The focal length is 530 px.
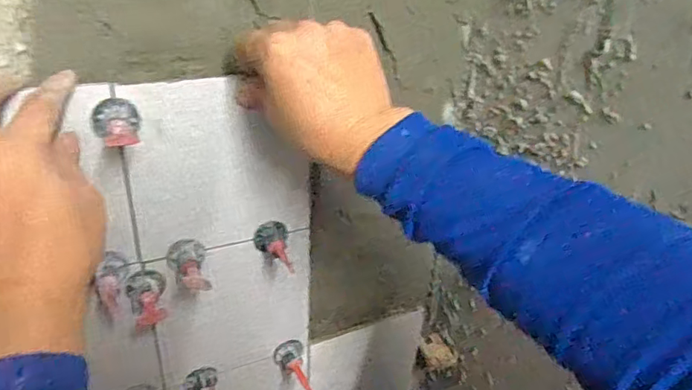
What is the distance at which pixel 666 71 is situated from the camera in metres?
0.351

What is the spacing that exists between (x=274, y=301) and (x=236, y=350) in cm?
7.2

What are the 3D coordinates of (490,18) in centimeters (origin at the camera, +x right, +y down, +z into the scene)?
(13.6, -16.5, 49.3)

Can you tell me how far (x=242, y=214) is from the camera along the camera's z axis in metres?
0.458

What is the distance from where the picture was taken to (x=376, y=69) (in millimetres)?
354

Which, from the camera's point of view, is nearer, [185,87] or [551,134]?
[185,87]

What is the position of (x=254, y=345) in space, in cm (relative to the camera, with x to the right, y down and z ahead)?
(-9.3, 15.4, 53.9)

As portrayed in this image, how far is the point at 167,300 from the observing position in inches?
17.98

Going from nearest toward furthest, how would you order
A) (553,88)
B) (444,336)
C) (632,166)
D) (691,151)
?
1. (691,151)
2. (632,166)
3. (553,88)
4. (444,336)

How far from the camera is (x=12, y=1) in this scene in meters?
0.341

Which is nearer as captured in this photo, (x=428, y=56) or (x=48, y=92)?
(x=48, y=92)

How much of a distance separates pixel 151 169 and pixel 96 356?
0.170 metres

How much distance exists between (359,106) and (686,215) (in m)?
0.232

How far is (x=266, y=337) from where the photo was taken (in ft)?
1.766

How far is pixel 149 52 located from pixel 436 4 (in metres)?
0.258

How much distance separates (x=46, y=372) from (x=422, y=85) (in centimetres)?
39.9

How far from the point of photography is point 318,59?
33.0 centimetres

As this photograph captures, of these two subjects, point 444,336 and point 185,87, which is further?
point 444,336

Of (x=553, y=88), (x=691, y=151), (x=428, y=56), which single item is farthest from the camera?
(x=428, y=56)

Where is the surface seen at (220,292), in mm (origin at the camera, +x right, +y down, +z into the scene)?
(-116, 91, 487)

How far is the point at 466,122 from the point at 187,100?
292mm

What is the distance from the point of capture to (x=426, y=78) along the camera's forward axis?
1.709 ft

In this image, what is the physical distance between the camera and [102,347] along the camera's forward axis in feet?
1.459
